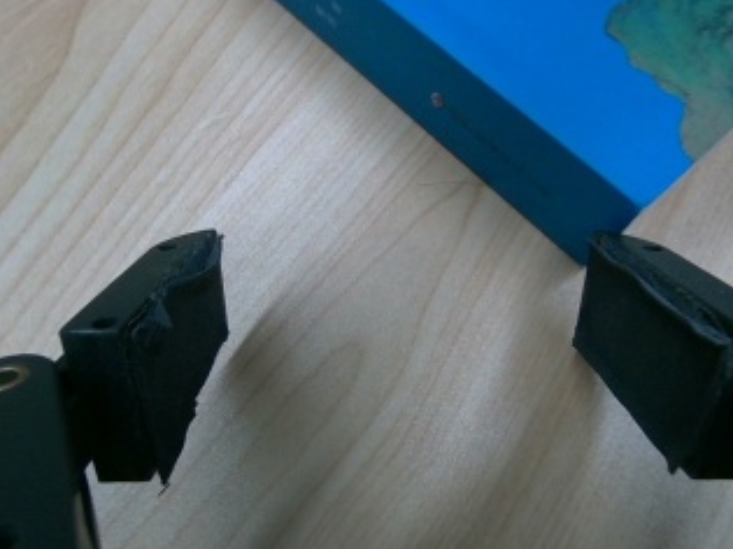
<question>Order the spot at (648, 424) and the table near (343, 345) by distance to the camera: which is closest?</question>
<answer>spot at (648, 424)</answer>
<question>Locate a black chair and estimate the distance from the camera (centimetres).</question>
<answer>Can't see any black chair</answer>
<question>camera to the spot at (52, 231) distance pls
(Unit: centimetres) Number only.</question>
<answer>11.9</answer>
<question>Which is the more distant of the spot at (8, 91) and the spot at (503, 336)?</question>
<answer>spot at (8, 91)</answer>
